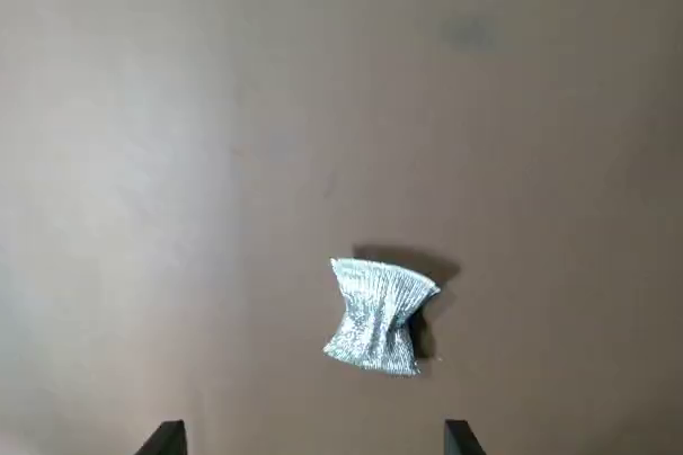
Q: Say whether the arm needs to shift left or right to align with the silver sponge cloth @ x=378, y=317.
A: right
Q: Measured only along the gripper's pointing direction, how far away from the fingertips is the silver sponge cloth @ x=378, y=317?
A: approximately 7.8 inches
